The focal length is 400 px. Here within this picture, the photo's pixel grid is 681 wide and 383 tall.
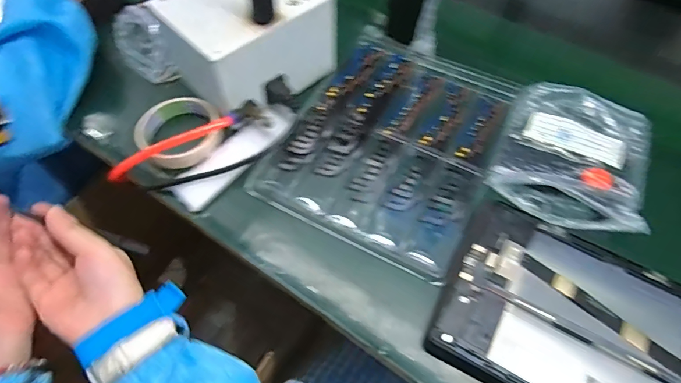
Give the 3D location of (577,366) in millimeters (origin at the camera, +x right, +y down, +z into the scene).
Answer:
(187, 139, 316)

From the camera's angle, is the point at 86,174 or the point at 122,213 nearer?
the point at 86,174

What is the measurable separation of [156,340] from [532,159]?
401 millimetres

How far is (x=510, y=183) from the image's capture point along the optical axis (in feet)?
1.362

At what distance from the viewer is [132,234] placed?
0.749m

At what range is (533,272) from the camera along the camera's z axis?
1.166 feet

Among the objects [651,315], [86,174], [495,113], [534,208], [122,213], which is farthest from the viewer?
[122,213]

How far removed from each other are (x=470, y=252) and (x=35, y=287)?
355mm

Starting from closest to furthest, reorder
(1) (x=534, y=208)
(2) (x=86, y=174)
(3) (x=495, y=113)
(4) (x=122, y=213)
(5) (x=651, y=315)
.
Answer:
1. (5) (x=651, y=315)
2. (1) (x=534, y=208)
3. (3) (x=495, y=113)
4. (2) (x=86, y=174)
5. (4) (x=122, y=213)

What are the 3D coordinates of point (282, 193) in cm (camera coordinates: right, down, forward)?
(-6.0, 0.2, 41.3)

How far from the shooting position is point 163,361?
273 millimetres

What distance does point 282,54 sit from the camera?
0.438 metres

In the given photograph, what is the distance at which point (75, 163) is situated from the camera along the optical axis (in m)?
0.597

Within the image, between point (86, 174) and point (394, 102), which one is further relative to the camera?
point (86, 174)

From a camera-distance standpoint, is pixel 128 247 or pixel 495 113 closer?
pixel 495 113

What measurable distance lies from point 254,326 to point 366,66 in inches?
20.44

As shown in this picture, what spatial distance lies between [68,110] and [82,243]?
0.262 m

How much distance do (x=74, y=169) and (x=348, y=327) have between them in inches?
19.63

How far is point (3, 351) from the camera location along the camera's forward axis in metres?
0.296

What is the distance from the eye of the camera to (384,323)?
1.177ft

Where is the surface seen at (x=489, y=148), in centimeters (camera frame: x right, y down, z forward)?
(16.8, -4.9, 45.0)

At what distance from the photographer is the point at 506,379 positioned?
0.311 m

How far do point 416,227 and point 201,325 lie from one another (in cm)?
55.8
